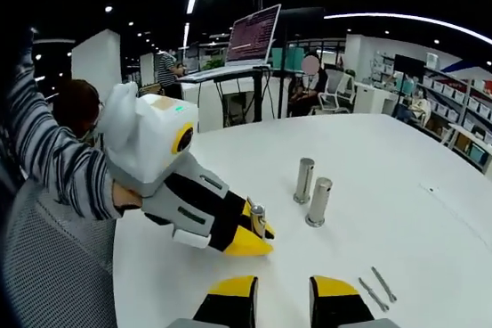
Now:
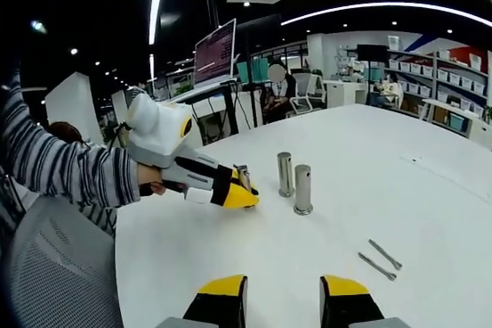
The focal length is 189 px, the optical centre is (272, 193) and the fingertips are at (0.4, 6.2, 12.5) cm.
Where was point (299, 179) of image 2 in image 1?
[318, 192]
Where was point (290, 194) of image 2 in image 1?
[305, 201]
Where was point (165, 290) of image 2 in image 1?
[166, 296]
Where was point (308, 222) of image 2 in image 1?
[317, 235]
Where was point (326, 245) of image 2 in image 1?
[330, 263]
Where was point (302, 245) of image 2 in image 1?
[307, 259]
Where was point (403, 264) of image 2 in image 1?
[398, 298]
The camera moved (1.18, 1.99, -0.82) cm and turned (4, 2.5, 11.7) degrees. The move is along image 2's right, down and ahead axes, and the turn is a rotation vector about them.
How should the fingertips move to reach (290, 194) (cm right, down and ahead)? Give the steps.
Same point in image 1: (305, 201)
Lens distortion: small
Corrected for the turn = (305, 201) rotated by (-4, -2.5, -11.7) degrees = (299, 208)
Parallax in y = 208 - 194 = 14 px
Pixels from centre = 208 - 193 = 15 px
Depth = (focal length * move down - pixels from centre * move ahead) / parallax = (189 * 1.99 - 15 * (-0.82)) / 14 = (376.11 - (-12.3)) / 14 = 388.41 / 14 = 27.7 cm
Right of the camera: about 2.7 cm
Down from the camera: about 0.0 cm
Offset = (right, down, depth) - fingertips = (2.7, 0.0, 27.7) - (0.4, 6.2, 12.5) = (2.3, -6.2, 15.2) cm
Between the fingers? no
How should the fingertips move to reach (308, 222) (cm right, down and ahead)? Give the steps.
Same point in image 1: (317, 235)
Lens distortion: small
Corrected for the turn = (317, 235) rotated by (-4, -2.5, -11.7) degrees = (318, 239)
Parallax in y = 239 - 222 = 17 px
Pixels from centre = 239 - 193 = 46 px
Depth = (focal length * move down - pixels from centre * move ahead) / parallax = (189 * 1.99 - 46 * (-0.82)) / 17 = (376.11 - (-37.72)) / 17 = 413.83 / 17 = 24.3 cm
Right of the camera = (x - centre x) * depth / focal length = (308 - 272) * 24.3 / 189 = 4.6 cm
Down from the camera = (y - centre y) * depth / focal length = (222 - 193) * 24.3 / 189 = 3.7 cm
Offset = (right, down, depth) - fingertips = (4.6, 3.7, 24.3) - (0.4, 6.2, 12.5) = (4.2, -2.5, 11.8) cm
Between the fingers? no
